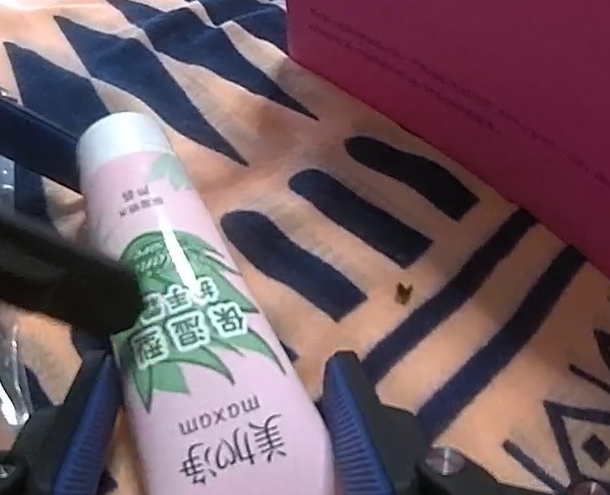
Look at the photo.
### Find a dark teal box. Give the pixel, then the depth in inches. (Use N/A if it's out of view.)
N/A

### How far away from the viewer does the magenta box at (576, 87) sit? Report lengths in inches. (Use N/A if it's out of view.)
5.1 inches

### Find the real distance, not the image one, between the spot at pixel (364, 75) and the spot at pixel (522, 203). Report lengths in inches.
3.2 inches

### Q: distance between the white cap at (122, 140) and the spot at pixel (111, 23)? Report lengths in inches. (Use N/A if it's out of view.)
6.6 inches

